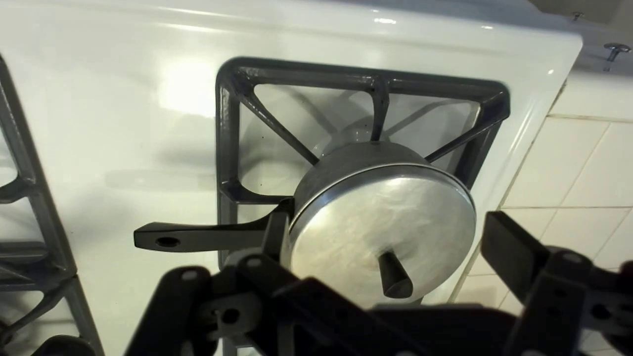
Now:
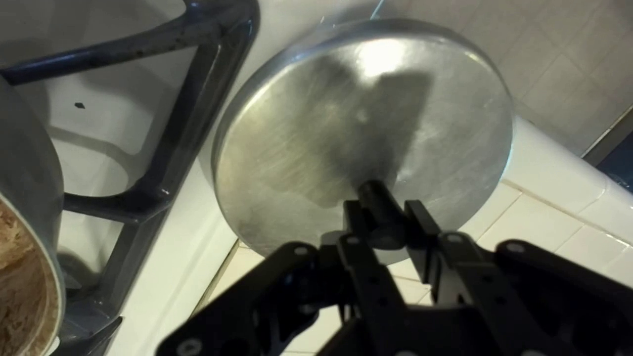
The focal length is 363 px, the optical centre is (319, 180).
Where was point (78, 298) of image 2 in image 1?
hidden
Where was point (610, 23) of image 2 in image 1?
out of view
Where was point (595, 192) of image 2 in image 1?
out of view
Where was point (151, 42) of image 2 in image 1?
[483, 126]
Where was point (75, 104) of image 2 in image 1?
hidden
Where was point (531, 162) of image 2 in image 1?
out of view
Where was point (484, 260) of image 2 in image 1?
on the gripper
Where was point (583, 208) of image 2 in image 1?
out of view
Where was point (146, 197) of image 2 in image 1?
hidden
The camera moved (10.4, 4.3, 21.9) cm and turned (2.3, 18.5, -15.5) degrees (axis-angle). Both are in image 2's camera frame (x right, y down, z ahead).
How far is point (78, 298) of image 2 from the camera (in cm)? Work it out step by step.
Same point in image 1: hidden, so can't triangulate
Depth by eye ≈ 22.8 cm
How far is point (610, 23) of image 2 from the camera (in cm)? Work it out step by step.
Same point in image 1: out of view, so can't triangulate
Depth by eye ≈ 136.0 cm
